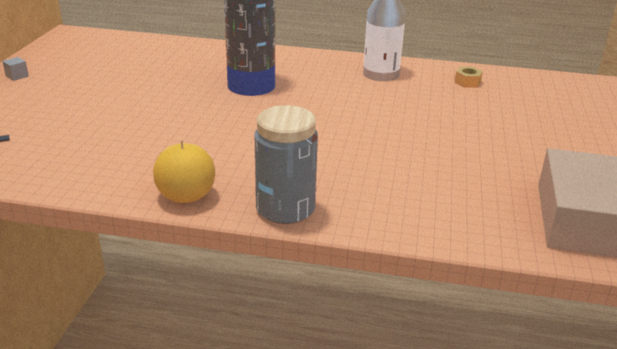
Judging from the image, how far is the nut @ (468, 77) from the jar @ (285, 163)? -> 48.8 centimetres
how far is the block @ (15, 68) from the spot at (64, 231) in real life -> 45.4 centimetres
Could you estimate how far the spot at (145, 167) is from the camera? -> 85.3 centimetres
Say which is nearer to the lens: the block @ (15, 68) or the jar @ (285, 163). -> the jar
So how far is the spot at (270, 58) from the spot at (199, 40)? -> 26.7 centimetres
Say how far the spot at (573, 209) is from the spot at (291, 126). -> 30.5 centimetres
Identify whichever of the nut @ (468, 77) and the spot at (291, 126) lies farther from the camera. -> the nut @ (468, 77)
